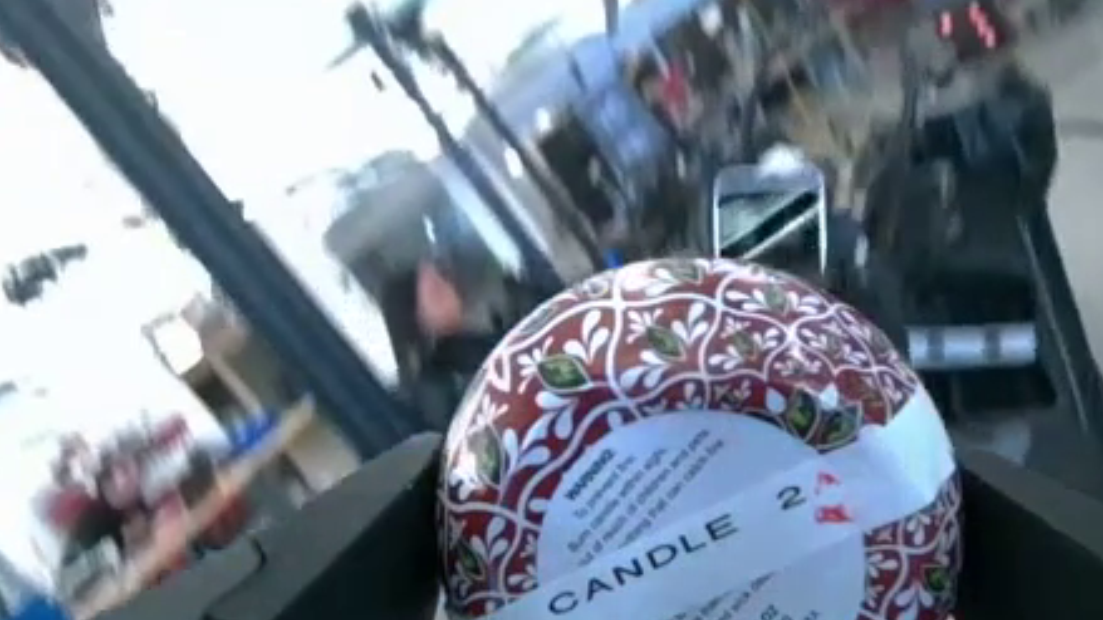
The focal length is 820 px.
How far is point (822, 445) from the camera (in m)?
0.087
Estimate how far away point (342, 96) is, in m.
3.718
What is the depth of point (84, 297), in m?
3.629
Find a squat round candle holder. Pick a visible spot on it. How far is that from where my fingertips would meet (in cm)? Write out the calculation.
Where the fingertips would meet: at (699, 473), depth ≈ 10.9 cm
Squat round candle holder: at (697, 513), depth ≈ 8.7 cm
Ahead = object depth - fingertip depth = 8.7 - 10.9 = -2.2 cm
Right of the fingertips ≈ -0.2 cm
Down from the fingertips ≈ 0.1 cm
Distance = sqrt(ahead^2 + right^2 + down^2) = sqrt((-2.2)^2 + (-0.2)^2 + 0.1^2) = 2.2 cm
